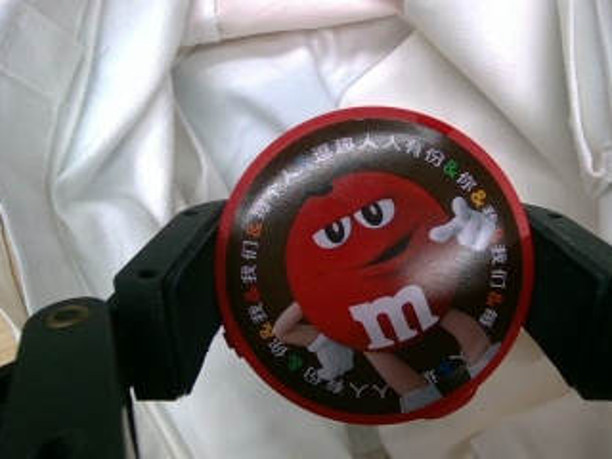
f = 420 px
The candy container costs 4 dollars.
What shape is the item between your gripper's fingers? Round, like a disc
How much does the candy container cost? The candy container costs 4 dollars.
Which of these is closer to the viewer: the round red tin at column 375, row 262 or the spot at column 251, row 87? round red tin
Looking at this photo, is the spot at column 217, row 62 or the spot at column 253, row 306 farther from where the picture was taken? spot at column 217, row 62
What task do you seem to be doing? I seem to be gripping a round candy container above some white fabric.
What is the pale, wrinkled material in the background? White cloth
